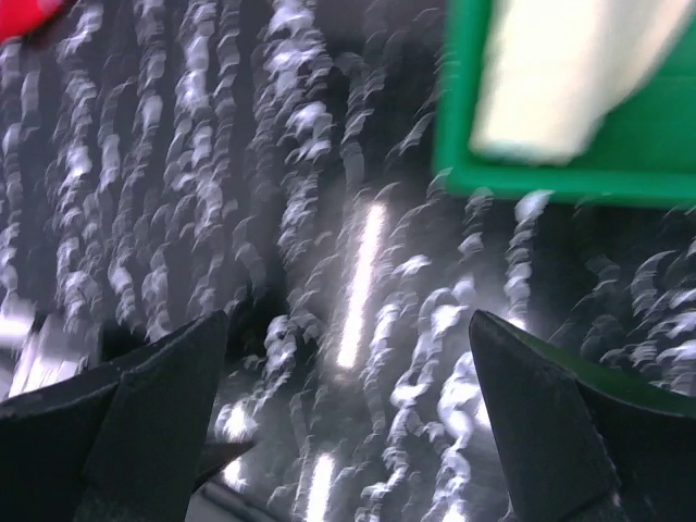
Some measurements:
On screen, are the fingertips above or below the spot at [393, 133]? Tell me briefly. The fingertips appear below the spot at [393, 133] in the image.
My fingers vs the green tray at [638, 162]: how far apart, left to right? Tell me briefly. 7.1 inches right or so.
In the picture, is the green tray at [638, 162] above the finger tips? Yes.
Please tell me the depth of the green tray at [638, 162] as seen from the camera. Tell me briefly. Around 10.3 inches.
